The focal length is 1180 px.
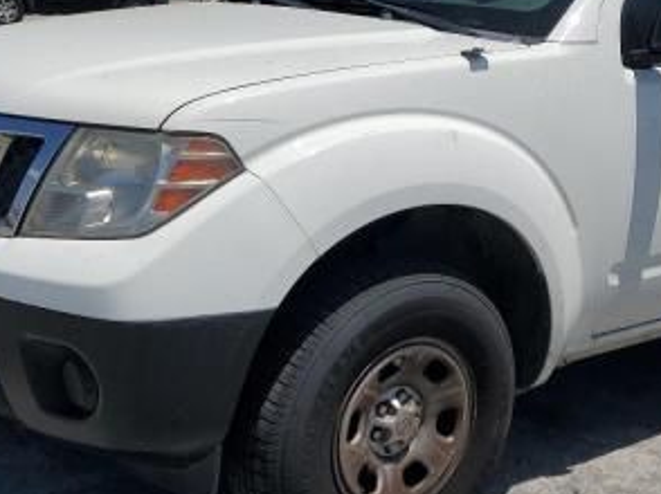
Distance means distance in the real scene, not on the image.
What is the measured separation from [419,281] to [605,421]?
1583 millimetres

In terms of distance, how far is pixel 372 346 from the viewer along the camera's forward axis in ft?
9.45

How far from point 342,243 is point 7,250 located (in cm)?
77

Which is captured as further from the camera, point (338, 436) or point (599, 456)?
point (599, 456)

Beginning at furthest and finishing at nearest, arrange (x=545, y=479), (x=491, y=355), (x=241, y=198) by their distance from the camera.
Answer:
1. (x=545, y=479)
2. (x=491, y=355)
3. (x=241, y=198)

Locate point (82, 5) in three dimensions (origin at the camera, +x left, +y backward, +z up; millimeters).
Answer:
(4869, -24224, 4786)

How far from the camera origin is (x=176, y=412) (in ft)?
8.69

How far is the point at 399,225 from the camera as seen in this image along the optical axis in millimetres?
3084

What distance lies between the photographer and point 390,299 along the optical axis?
2.89 metres

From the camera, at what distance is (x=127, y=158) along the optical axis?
2.65m

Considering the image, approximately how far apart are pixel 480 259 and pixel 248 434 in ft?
2.94

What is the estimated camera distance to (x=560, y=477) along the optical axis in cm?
376

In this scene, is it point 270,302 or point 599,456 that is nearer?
point 270,302

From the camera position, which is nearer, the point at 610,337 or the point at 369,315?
the point at 369,315

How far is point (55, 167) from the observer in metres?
2.69

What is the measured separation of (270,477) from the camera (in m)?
2.82

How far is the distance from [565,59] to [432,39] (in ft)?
1.20

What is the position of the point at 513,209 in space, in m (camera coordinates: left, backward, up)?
(-0.48, -3.10, 0.10)

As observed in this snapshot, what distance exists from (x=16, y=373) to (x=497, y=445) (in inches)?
51.8

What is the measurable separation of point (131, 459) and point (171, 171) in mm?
675

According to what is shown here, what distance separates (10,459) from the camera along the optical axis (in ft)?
12.6

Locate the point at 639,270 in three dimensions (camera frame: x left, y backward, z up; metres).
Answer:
(-0.94, -3.51, -0.07)

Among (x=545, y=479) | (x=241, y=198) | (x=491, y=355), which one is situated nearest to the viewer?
(x=241, y=198)
